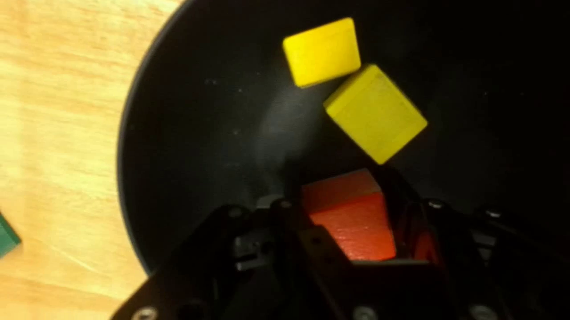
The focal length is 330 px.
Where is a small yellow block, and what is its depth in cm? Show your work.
Location: (371, 109)
Endpoints: (345, 81), (404, 145)
Span in pixels = sqrt((404 - 345)^2 + (145 - 81)^2) = 87 px
Real span ≈ 3.8 cm
Depth = focal length * real span / span in pixels = 330 * 3.8 / 87 = 14.4 cm
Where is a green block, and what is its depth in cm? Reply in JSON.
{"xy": [10, 241], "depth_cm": 19.5}
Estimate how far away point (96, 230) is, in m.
0.20
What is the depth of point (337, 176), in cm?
16.8
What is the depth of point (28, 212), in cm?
19.4
